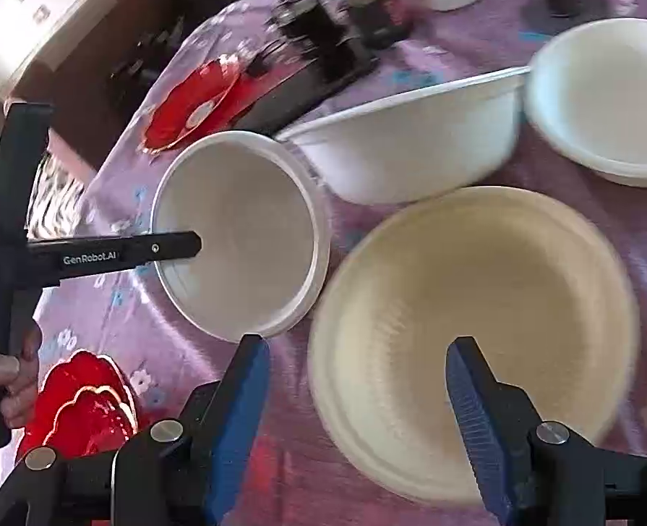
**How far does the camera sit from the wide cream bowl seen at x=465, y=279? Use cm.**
The camera is 22.7cm from the wide cream bowl seen at x=465, y=279.

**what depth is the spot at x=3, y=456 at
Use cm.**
Looks like 39.7cm.

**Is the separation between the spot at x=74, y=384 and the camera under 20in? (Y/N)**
Y.

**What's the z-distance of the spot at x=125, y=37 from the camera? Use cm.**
Close to 140.6cm.

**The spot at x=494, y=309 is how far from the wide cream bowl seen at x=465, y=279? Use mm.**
Approximately 23mm.

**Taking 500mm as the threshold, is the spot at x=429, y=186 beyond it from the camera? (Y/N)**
N.

